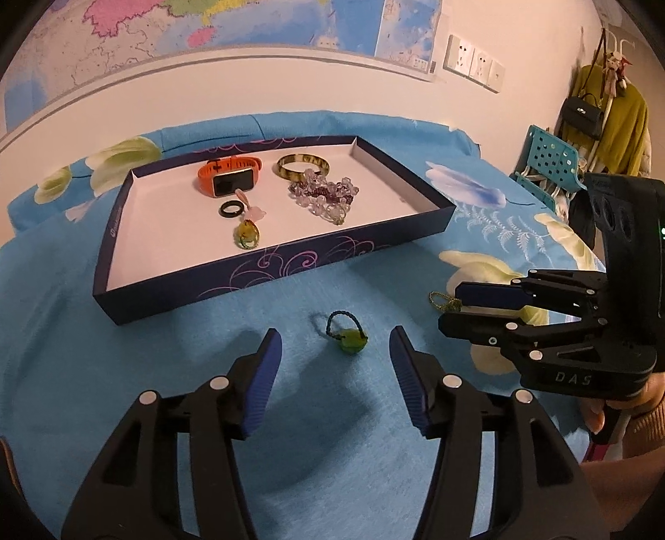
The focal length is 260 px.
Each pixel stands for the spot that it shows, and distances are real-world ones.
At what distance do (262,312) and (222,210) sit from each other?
10.9 centimetres

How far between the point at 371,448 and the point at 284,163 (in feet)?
0.98

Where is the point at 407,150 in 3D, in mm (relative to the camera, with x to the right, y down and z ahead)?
(126, -202, 396)

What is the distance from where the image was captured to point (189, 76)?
22.8 centimetres

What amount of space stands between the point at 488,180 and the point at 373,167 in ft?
0.81

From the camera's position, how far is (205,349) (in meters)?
0.13

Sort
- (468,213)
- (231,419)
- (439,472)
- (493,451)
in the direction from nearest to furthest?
(439,472), (231,419), (493,451), (468,213)

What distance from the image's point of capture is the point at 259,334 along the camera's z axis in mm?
141

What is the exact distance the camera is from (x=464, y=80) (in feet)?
1.36

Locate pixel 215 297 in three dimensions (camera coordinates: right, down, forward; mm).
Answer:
(-77, 19, 152)

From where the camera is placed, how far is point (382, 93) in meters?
0.38

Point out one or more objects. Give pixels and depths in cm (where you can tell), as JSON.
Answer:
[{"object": "orange watch", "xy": [227, 179], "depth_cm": 21.7}, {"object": "blue flowered cloth", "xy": [83, 388]}, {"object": "black ring", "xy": [231, 209]}, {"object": "mottled bangle", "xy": [304, 166]}, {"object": "dark blue tray", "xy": [266, 274], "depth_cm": 16.1}, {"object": "pink charm", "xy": [254, 212], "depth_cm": 20.1}]

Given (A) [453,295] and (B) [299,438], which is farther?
(A) [453,295]

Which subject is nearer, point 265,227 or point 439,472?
point 439,472

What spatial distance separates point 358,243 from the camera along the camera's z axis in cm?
18.5

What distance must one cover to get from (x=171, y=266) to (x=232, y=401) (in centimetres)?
13.4

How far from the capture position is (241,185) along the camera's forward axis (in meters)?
0.23

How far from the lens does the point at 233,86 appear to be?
27.1 cm
